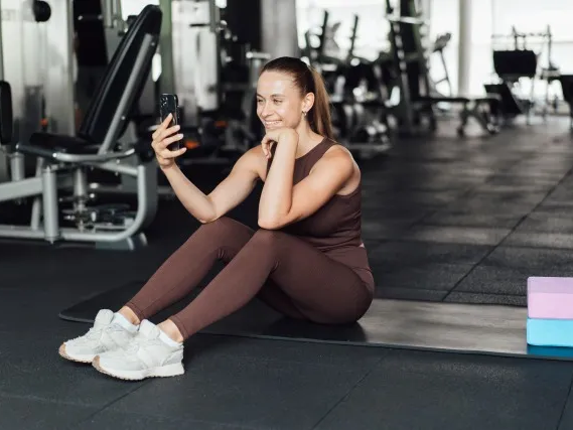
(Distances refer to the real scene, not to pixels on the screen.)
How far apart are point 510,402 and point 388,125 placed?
7955 millimetres

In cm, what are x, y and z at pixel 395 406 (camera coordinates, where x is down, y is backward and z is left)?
(38, -187, -22)

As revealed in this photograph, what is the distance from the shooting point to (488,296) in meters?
2.89

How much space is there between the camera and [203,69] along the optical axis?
6.66 m

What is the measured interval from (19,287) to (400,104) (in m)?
7.27

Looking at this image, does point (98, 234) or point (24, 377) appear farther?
point (98, 234)

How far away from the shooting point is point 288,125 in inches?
87.4

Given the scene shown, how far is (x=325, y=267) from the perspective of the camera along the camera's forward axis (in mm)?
2204

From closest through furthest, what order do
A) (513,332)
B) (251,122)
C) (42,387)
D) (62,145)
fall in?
(42,387), (513,332), (62,145), (251,122)

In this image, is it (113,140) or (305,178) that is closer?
(305,178)

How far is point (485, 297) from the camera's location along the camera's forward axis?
2875 millimetres

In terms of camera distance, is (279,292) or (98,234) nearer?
(279,292)

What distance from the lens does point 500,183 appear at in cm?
584

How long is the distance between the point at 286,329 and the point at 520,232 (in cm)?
199

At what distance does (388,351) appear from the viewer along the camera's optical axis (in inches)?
88.4

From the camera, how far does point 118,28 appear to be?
514 centimetres

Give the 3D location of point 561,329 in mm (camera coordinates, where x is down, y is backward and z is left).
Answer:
(276, -2234, -661)

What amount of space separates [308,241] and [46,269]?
1430 millimetres

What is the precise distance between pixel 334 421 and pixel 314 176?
0.63m

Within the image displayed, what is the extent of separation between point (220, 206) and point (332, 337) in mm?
434

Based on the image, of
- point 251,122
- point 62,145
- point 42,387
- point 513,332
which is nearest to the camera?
point 42,387

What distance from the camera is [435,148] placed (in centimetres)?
828

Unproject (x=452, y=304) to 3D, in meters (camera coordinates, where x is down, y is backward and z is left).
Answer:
(0.26, -2.73, -0.49)
